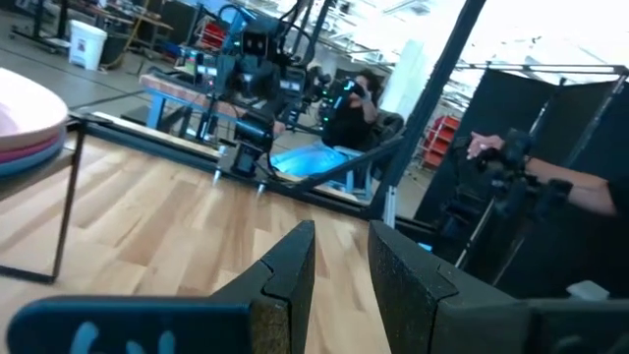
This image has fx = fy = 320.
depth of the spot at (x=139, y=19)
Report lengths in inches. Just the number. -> 176.7
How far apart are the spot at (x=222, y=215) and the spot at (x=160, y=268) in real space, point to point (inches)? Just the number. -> 7.6
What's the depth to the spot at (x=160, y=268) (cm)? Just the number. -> 40.1
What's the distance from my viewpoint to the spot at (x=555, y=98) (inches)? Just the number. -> 90.2
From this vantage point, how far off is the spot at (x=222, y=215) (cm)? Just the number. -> 58.7
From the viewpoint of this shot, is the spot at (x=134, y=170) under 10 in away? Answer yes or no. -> no
